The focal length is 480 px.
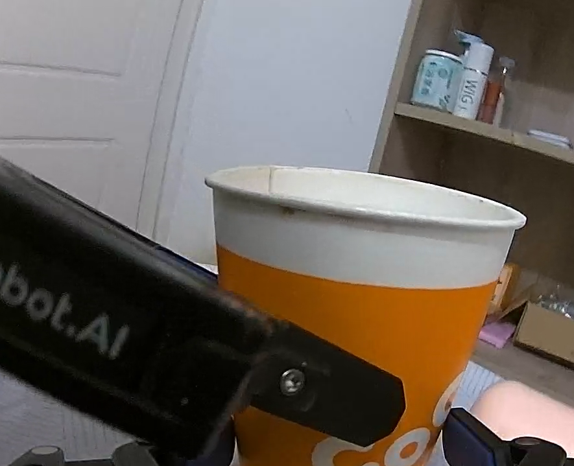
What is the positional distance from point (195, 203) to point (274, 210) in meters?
1.398

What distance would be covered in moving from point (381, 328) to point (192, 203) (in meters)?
1.416

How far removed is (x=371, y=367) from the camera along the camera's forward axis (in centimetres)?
8.9

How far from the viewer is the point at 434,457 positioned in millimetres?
244

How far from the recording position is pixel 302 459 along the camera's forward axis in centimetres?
11.5

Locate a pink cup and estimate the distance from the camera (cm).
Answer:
(538, 419), 21.7 cm

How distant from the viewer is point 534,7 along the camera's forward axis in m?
0.772

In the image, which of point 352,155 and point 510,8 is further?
point 352,155

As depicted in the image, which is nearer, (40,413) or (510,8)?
(40,413)

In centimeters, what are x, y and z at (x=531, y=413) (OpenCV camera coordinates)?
(13.1, 9.4, 22.1)

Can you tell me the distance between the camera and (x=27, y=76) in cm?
104.8

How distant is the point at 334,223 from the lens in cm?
8.7

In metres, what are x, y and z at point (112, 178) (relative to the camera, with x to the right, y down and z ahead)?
(-0.511, -0.171, 1.354)

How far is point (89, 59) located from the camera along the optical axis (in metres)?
1.171

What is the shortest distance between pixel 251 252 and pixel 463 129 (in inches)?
23.81

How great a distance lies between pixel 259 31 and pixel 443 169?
2.336ft

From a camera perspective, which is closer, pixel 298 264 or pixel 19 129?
pixel 298 264

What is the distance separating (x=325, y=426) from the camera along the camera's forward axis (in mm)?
86
